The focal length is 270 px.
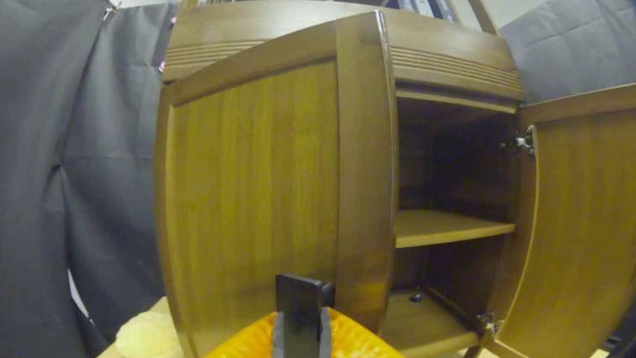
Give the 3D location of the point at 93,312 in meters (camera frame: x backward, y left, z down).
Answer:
(-0.678, 0.901, 0.634)

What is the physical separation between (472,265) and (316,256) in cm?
52.0

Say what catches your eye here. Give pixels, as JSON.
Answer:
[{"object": "shoe cabinet", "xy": [279, 31]}]

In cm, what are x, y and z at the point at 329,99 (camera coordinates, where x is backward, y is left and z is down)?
(-17.3, -0.9, -6.0)

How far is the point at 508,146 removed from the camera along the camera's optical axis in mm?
413

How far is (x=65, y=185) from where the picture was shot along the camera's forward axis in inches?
26.68

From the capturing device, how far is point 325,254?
0.174 m

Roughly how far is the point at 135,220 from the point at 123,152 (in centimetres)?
30.1

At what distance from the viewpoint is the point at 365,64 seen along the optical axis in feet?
0.519

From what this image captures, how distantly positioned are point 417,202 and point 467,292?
336 millimetres

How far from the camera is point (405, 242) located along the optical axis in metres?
0.375

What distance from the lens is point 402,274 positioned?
749 mm

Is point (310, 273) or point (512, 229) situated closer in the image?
point (310, 273)

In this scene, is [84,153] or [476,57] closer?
[476,57]

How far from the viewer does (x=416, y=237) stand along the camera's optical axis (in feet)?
1.258

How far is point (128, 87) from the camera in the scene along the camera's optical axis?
85.4 centimetres

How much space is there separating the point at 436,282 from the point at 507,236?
34.1cm

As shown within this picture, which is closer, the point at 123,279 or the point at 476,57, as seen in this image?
the point at 476,57
